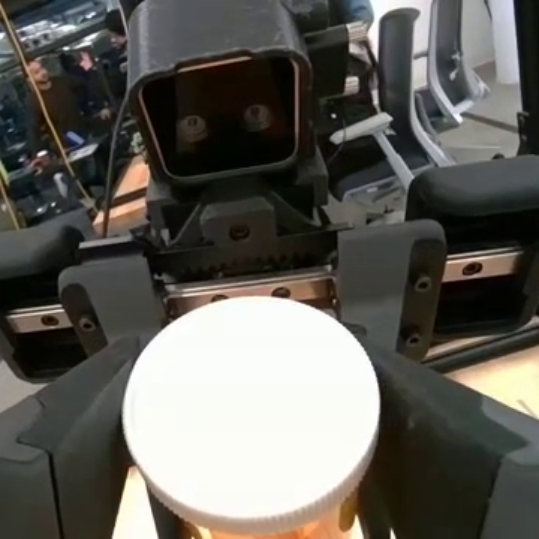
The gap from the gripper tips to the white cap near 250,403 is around 0.03 m.
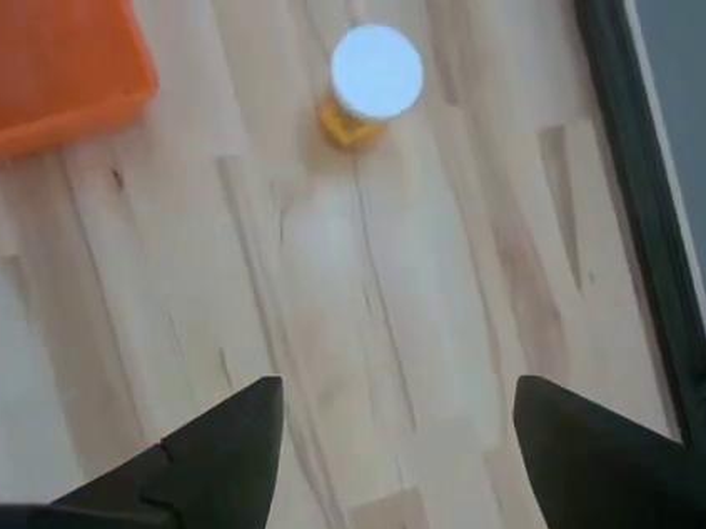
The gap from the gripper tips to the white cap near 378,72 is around 0.19 m.
